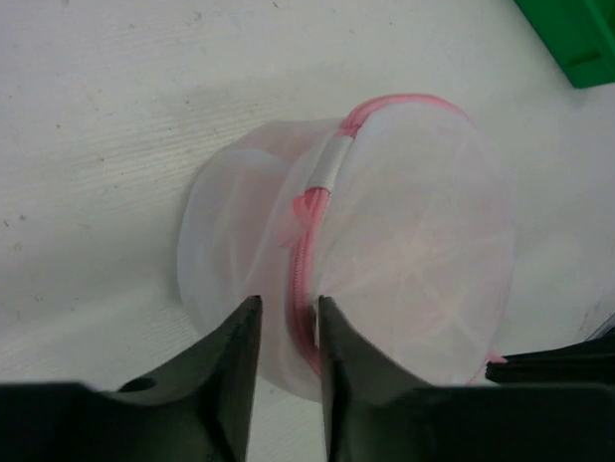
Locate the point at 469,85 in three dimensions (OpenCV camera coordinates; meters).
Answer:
(0.159, -0.143, 0.377)

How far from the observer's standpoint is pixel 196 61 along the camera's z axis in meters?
0.257

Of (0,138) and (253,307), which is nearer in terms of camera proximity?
(253,307)

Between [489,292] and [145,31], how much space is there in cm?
26.1

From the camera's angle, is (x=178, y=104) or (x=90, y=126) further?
(x=178, y=104)

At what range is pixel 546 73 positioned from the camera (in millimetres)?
436

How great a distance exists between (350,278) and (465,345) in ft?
0.277

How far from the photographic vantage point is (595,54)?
0.403m

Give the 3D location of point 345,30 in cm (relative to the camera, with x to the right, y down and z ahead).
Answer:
(3.1, -16.0, 30.9)

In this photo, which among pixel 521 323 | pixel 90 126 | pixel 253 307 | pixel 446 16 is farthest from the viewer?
pixel 521 323

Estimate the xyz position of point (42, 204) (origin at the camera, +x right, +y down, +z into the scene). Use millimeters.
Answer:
(-150, -15, 221)

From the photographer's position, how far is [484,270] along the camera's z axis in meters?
0.217

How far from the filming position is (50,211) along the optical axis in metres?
0.223

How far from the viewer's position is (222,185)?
257 mm

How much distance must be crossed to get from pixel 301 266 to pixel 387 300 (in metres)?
0.064

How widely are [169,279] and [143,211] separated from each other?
4.6 cm

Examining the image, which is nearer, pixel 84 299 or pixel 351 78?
pixel 84 299

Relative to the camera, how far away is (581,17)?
37.7 centimetres

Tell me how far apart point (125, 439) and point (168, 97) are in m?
0.244

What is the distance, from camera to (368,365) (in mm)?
81

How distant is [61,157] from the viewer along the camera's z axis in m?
0.224

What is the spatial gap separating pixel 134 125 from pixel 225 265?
0.338ft

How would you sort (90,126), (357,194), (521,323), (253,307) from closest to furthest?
1. (253,307)
2. (357,194)
3. (90,126)
4. (521,323)
